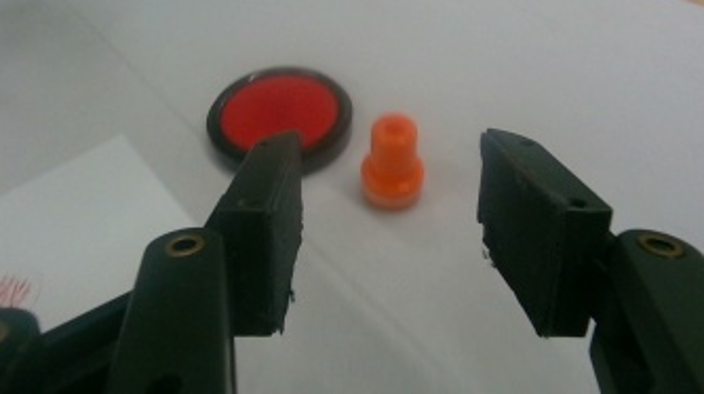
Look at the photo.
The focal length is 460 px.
**Question:** Which is nearer to the camera, would you say: the small orange peg near column 390, row 163 or the red disc near column 279, row 116?
**Answer:** small orange peg

**Question:** How far do you reckon the red disc near column 279, row 116 is from the small orange peg near column 390, row 163 in cm? Number only.
**Answer:** 6.5

**Question:** Not the length, the width: how wide is the small orange peg near column 390, row 163 in cm? Number only.
**Answer:** 2.4

**Question:** How long is the small orange peg near column 390, row 163, as best you can tell in cm? Number only.
**Answer:** 4.0

